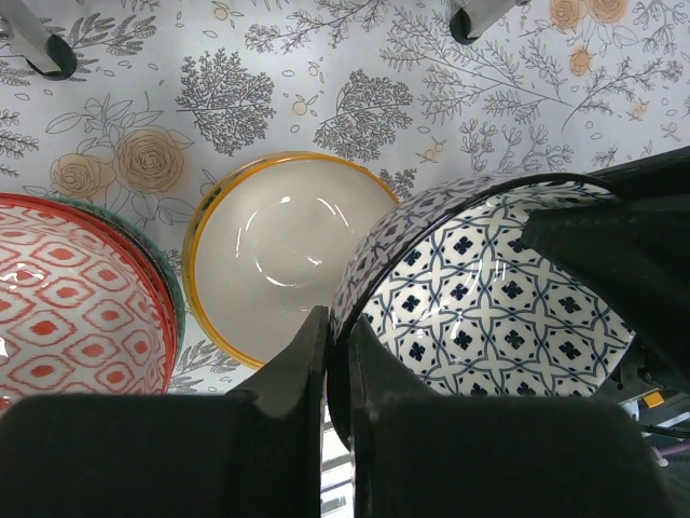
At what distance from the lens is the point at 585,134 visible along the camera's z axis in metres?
0.329

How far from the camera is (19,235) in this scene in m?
0.173

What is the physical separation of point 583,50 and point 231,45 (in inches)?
10.46

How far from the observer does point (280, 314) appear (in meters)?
0.239

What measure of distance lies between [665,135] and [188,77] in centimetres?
37.8

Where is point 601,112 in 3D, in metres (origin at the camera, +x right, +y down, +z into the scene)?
(0.203, -0.121, 0.331)

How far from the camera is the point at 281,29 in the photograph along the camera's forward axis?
26.4 cm

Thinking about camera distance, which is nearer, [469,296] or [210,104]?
[469,296]

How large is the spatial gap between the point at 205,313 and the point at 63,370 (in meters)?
0.073

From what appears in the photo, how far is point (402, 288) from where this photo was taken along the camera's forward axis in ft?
0.524

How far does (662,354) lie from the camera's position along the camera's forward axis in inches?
4.82

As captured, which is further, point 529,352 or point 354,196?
point 354,196

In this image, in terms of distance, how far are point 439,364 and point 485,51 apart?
24.5 cm

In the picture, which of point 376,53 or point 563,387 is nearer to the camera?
point 563,387

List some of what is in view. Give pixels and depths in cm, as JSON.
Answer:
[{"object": "red-white bowl", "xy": [76, 313], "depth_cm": 19.8}]

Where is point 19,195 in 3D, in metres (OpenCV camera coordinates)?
(-0.119, -0.025, 0.150)

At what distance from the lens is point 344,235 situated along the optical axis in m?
0.235

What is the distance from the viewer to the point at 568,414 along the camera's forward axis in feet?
0.111
